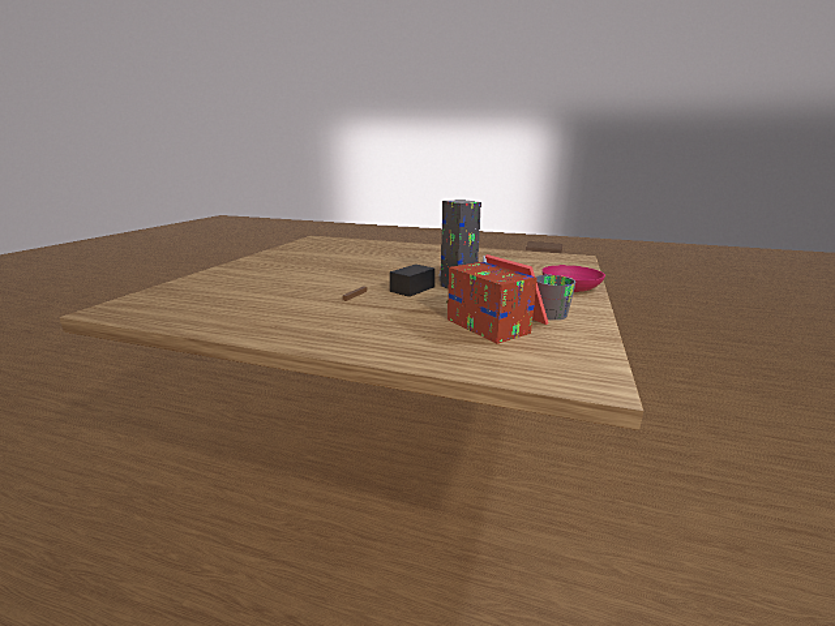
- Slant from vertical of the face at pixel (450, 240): 0°
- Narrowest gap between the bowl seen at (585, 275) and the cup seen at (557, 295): 3.7 inches
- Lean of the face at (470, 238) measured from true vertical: 0°
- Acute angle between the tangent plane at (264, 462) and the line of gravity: 90°
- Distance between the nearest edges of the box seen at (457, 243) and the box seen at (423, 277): 0.7 inches
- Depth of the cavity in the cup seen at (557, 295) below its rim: 2.4 inches
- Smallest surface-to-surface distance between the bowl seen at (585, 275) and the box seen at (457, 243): 5.7 inches
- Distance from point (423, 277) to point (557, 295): 11.1 inches
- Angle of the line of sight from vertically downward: 70°
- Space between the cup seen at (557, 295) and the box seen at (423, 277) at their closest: 8.9 inches
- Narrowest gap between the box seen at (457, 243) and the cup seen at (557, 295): 6.2 inches
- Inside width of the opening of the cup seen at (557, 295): 2.6 inches
